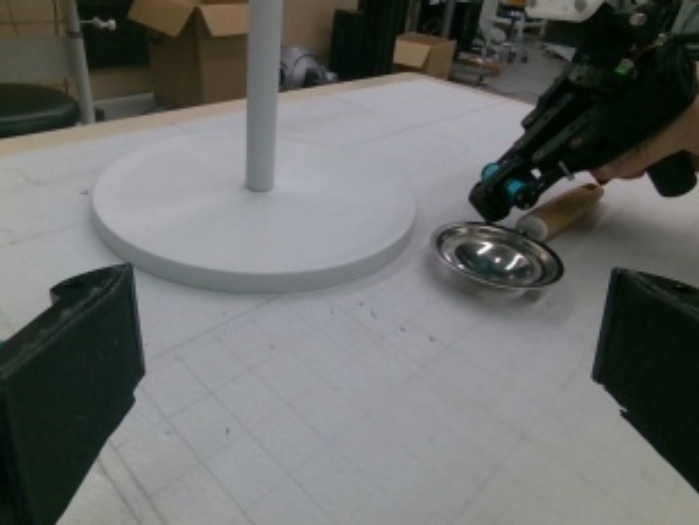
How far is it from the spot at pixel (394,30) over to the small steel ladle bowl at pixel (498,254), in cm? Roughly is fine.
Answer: I'd say 241cm.
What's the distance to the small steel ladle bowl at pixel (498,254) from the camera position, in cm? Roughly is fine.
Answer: About 30cm from the camera.
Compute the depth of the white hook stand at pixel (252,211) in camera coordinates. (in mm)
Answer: Looks like 302mm.
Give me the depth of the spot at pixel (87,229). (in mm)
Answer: That's 281mm.
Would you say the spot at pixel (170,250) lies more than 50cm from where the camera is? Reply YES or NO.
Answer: NO
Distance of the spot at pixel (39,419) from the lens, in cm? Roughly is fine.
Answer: Depth: 6cm.
